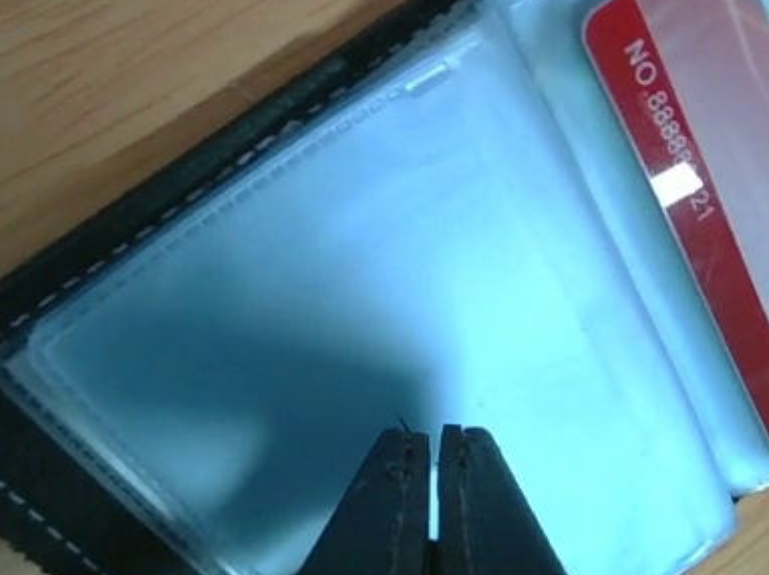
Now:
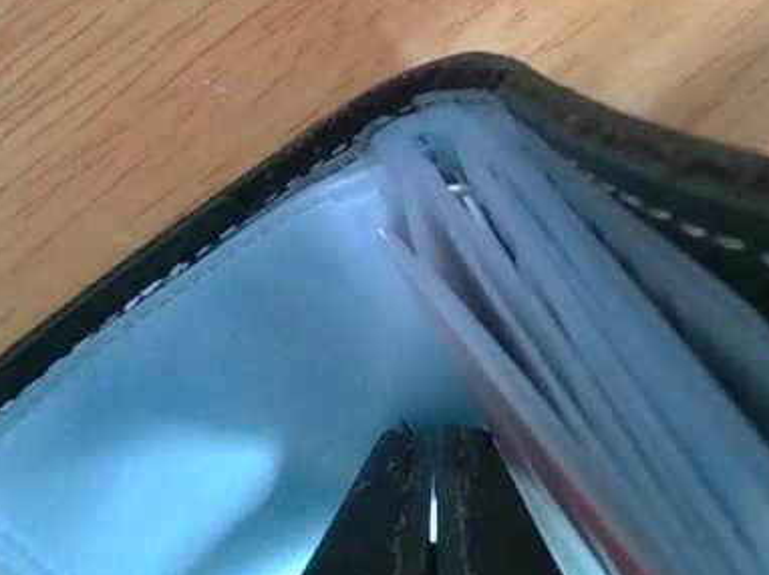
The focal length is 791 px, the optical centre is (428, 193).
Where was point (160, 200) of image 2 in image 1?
[327, 5]
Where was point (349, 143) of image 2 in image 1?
out of view
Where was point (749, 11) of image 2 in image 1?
out of view
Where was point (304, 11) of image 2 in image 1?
out of view
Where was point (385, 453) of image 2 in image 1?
on the gripper
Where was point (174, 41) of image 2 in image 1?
out of view
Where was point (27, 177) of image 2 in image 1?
out of view
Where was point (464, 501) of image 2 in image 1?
on the gripper
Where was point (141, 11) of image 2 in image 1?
out of view
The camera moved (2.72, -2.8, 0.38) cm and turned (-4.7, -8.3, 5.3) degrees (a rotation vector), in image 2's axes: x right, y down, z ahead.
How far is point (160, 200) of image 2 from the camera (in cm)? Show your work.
Match in image 1: (327, 5)
Lens distortion: small
Without the rotation = (327, 5) rotated by (4.7, 8.3, -5.3) degrees = (421, -58)
Shift in x = 421 − 160 = 261 px
Pixels from centre = 421 − 428 = -7 px
Depth = (focal length × move right − pixels from centre × move ahead) / shift = (791 × 2.72 − (-7) × 0.38) / 261 = (2151.52 − (-2.66)) / 261 = 2154.18 / 261 = 8.3 cm
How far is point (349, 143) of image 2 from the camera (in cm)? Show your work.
Match in image 1: out of view, so can't triangulate
Depth by eye ≈ 8.6 cm
